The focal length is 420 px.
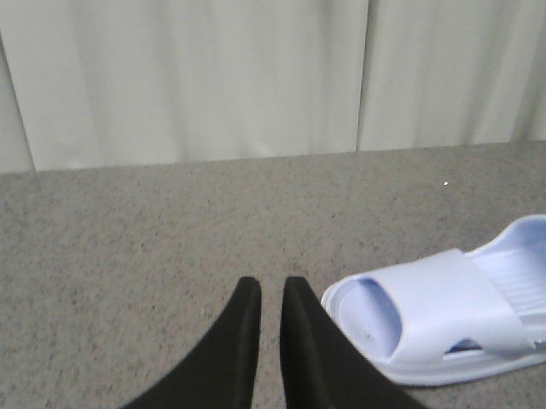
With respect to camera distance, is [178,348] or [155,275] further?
[155,275]

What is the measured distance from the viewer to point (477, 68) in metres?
0.606

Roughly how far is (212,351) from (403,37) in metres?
0.526

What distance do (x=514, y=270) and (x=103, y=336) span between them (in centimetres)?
33.1

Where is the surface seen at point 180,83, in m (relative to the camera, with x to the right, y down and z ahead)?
(-0.115, -0.129, 0.523)

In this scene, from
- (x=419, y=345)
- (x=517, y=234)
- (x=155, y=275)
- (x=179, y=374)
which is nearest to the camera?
(x=179, y=374)

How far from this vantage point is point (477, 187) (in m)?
0.548

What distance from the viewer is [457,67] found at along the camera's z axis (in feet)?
1.972

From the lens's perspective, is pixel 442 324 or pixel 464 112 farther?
pixel 464 112

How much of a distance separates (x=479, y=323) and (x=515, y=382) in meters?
0.069

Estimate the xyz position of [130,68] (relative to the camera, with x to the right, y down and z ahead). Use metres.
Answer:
(-0.169, -0.140, 0.499)

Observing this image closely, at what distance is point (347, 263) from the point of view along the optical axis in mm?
411

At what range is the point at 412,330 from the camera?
276 mm

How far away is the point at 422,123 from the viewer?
641 millimetres

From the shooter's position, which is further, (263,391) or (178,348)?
(178,348)

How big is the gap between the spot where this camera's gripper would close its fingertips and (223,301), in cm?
25.8

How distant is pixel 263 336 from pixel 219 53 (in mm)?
337

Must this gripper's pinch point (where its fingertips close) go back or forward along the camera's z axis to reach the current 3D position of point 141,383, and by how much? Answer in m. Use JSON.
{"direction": "forward", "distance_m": 0.179}

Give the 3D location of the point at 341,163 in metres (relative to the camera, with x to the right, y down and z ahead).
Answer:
(0.096, -0.034, 0.592)

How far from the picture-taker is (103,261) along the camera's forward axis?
40.1 centimetres

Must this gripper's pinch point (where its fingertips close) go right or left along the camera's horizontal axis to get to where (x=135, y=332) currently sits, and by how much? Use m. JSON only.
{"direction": "left", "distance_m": 0.108}

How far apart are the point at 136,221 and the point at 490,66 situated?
0.525 m

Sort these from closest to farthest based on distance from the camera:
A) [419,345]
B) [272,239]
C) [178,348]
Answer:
[419,345]
[178,348]
[272,239]

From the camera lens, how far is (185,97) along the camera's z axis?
533mm

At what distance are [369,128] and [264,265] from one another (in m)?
0.292

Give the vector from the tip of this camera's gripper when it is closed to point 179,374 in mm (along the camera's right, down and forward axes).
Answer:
(-15, -3, -48)

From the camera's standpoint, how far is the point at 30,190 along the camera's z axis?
500 mm
